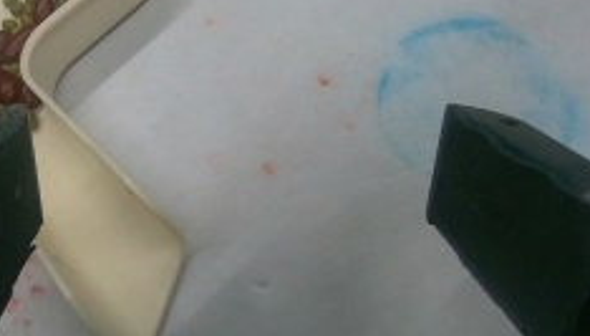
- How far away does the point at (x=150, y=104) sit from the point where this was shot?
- Maybe 6.1 in.
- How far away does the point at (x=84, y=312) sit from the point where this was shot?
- Maybe 5.1 in.
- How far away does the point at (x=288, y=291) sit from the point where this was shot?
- Maybe 5.0 in.
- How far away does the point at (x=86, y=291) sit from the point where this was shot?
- Maybe 5.2 in.
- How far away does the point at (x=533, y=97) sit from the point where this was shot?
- Maybe 5.6 in.
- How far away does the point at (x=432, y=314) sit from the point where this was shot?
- Maybe 4.9 in.
